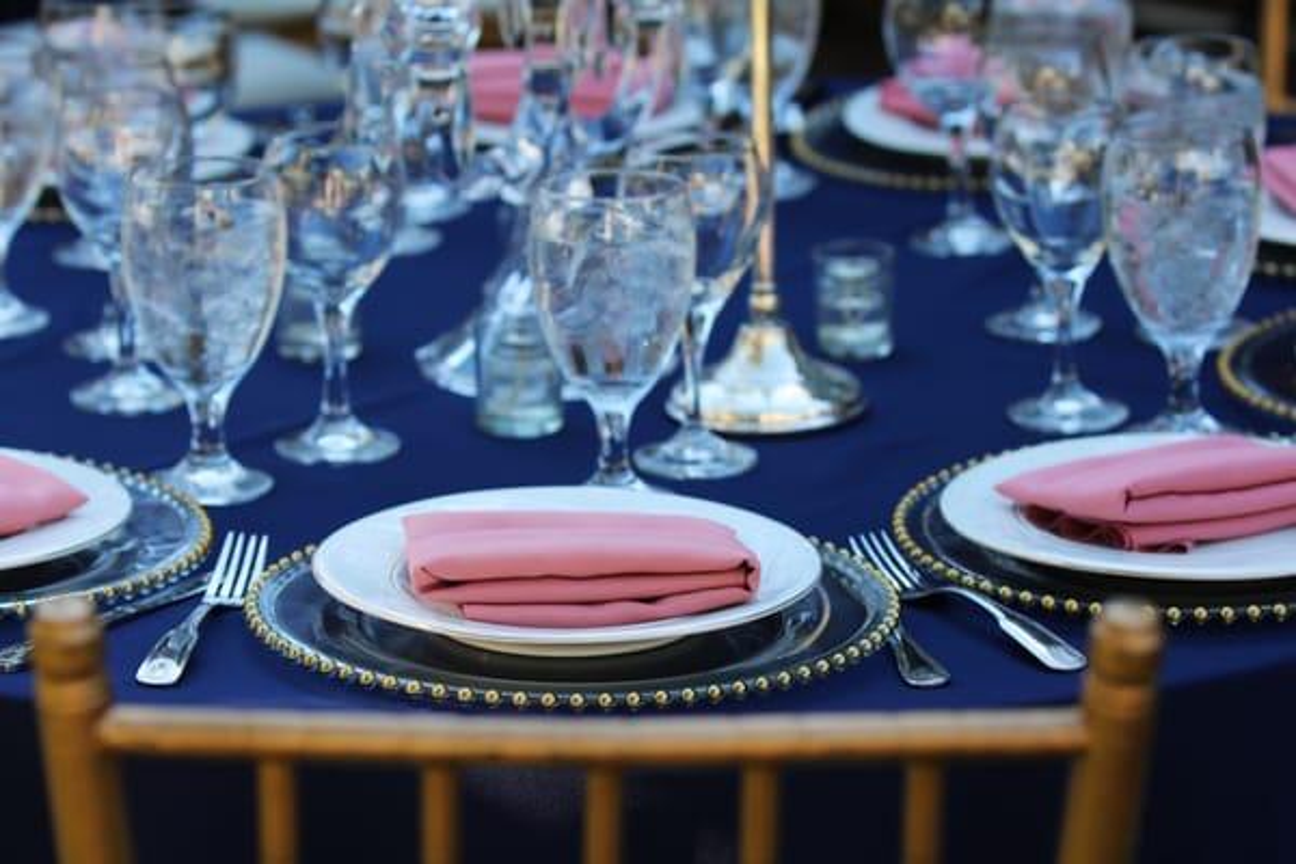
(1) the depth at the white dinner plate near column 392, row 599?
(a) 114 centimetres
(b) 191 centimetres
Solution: b
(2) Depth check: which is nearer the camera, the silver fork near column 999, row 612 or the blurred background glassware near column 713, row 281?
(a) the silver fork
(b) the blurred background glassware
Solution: a
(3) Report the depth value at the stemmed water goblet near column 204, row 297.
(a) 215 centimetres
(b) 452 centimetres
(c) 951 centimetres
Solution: a
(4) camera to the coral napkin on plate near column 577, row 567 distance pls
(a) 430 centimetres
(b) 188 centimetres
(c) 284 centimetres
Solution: b
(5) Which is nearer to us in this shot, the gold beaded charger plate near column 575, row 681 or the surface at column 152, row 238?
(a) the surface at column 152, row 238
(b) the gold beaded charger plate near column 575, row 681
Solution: b
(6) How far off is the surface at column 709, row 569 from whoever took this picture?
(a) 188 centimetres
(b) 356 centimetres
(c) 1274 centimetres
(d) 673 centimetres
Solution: a
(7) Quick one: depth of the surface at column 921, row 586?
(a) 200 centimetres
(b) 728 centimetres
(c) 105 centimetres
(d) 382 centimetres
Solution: a
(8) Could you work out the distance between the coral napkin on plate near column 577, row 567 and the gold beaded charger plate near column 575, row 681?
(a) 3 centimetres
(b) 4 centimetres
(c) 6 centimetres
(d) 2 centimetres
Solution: c
